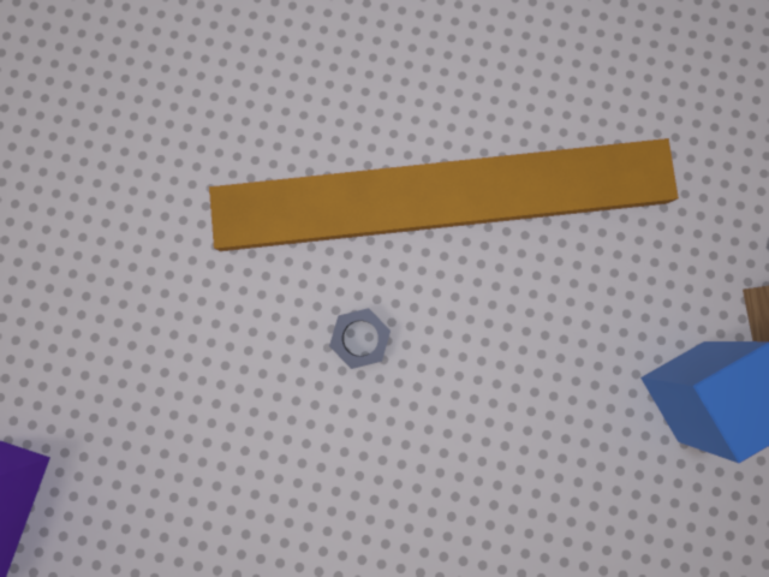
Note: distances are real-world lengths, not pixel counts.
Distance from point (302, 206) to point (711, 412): 8 in
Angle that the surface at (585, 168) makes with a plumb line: 90 deg
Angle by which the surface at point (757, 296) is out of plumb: 0 deg
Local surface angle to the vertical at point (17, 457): 0 deg
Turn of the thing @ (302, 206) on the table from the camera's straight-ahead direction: 82 deg
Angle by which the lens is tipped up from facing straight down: 5 deg
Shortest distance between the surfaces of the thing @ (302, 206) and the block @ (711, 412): 3 in
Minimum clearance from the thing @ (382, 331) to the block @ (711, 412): 5 in
